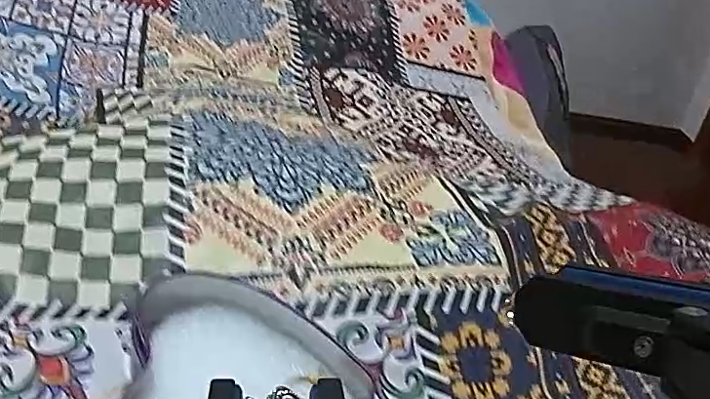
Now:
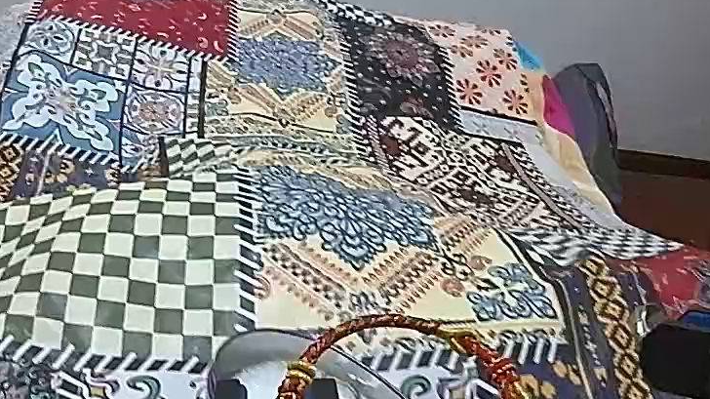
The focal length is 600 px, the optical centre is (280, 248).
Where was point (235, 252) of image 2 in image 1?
[165, 196]
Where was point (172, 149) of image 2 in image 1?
[109, 101]
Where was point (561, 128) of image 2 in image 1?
[509, 84]
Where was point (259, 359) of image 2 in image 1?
[187, 305]
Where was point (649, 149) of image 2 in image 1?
[601, 113]
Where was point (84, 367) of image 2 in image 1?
[8, 317]
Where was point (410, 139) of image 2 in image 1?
[354, 92]
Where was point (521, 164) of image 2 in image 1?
[468, 118]
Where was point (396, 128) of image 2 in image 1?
[340, 81]
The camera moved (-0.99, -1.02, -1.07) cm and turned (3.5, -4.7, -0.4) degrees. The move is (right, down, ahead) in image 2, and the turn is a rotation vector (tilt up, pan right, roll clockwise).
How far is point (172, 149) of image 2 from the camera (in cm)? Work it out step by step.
Match in image 1: (109, 101)
Lens distortion: too large to triangulate
Estimated depth: about 53.8 cm
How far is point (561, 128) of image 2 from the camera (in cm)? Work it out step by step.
Match in image 1: (509, 84)
Lens distortion: too large to triangulate
Estimated depth: about 78.3 cm
